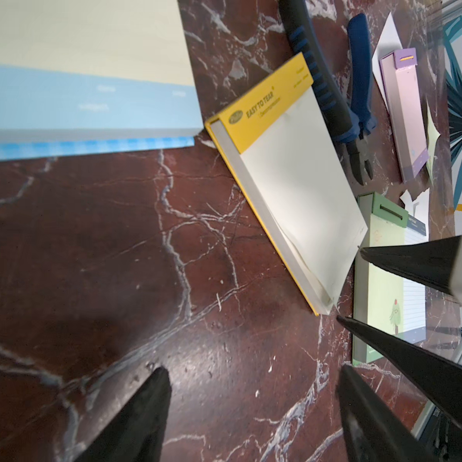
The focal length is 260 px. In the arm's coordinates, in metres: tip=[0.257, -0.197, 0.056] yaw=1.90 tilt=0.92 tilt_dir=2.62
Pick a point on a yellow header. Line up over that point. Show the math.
Yellow header: at (249, 116)
Going straight down, the gripper lands at: (189, 346)
Error right in the picture ≈ 0.023 m
Error up in the picture ≈ 0.110 m
Picture right, in the arm's axes = (cos(yaw), sin(yaw)) = (cos(1.90), sin(1.90)) = (-0.323, 0.946)
Picture up, in the arm's axes = (-sin(yaw), cos(yaw)) = (-0.946, -0.323)
Move = error right × picture right + error up × picture up = 0.023 × (-0.323, 0.946) + 0.110 × (-0.946, -0.323) = (-0.111, -0.014) m
Target = tip + move = (0.257, -0.197) + (-0.111, -0.014) = (0.146, -0.211) m
Length of the move = √((-0.111)² + (-0.014)²) = 0.112 m
Already lined up (within 0.02 m)? 0.112 ≥ 0.02, so no
